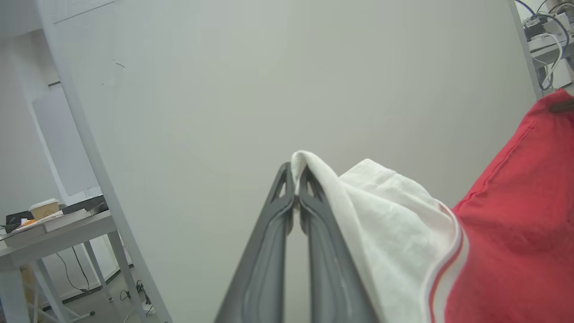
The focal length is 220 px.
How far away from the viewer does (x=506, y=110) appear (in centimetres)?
58.1

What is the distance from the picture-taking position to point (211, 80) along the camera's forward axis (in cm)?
47.9

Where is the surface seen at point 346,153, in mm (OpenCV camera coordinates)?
(145, 0, 534)

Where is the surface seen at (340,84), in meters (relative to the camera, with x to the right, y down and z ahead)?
(0.124, -0.165, 0.518)

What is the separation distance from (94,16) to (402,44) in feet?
2.303

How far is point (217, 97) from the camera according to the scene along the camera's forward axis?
0.483 metres

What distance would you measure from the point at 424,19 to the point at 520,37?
28.9 centimetres

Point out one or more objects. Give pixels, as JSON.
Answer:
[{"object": "white table leg", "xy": [122, 258]}, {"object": "cup", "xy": [44, 208]}]

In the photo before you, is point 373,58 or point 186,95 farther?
point 373,58

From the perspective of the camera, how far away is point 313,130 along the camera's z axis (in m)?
0.520

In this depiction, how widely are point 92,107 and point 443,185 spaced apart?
2.843 ft

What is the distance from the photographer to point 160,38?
0.463 meters

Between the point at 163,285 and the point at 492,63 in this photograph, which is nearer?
the point at 163,285

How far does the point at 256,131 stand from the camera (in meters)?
0.500

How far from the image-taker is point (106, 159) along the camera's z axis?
468mm

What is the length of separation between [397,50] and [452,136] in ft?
0.884

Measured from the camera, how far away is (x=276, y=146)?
20.11 inches

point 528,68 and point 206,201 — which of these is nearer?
point 206,201
